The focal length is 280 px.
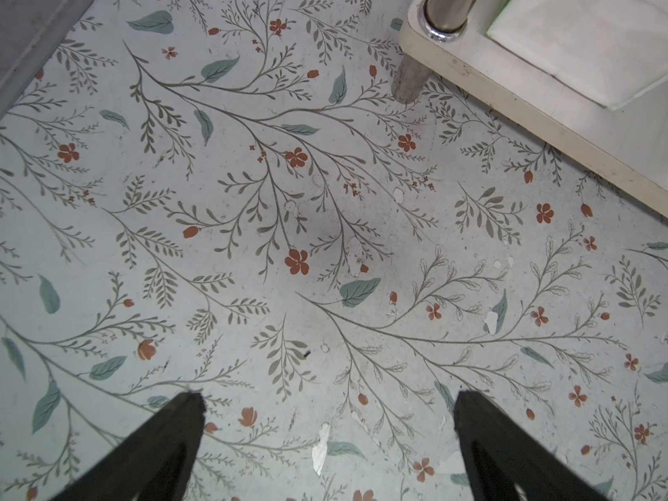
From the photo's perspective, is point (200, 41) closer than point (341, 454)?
No

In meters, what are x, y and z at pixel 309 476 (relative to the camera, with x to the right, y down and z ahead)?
(-0.016, 0.142, 0.190)

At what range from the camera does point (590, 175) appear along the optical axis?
9.32 inches

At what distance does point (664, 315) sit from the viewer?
228mm

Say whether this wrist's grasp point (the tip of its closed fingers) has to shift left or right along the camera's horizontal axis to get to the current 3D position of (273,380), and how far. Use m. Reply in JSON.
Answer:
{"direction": "left", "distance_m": 0.043}

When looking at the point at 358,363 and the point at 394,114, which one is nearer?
the point at 358,363

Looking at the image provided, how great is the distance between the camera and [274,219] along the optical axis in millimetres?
209

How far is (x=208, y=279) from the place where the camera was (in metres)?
0.200

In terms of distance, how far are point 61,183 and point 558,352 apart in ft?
1.262

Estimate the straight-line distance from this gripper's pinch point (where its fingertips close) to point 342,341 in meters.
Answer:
0.108

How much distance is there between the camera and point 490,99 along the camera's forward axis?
0.176 m

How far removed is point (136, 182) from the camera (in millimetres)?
203

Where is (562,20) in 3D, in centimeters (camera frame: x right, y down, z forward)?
(11.9, -11.2, 14.4)

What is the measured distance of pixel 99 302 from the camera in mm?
192

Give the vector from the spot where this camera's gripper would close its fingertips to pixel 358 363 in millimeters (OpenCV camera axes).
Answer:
(17, 26, 106)

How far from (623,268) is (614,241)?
2.2 centimetres

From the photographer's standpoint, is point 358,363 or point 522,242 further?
point 522,242

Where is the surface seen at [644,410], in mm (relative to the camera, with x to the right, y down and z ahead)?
(241, 116, 217)

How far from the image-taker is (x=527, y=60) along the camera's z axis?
167mm

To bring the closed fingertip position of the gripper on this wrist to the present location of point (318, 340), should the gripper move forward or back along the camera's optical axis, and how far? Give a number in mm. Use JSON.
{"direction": "forward", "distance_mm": 106}

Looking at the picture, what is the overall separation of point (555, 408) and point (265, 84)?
32.3 centimetres

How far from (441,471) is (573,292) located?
0.166 m

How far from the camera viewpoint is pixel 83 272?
0.193 meters

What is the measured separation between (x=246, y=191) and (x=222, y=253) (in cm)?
4.6

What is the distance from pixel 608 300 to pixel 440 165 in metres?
0.170
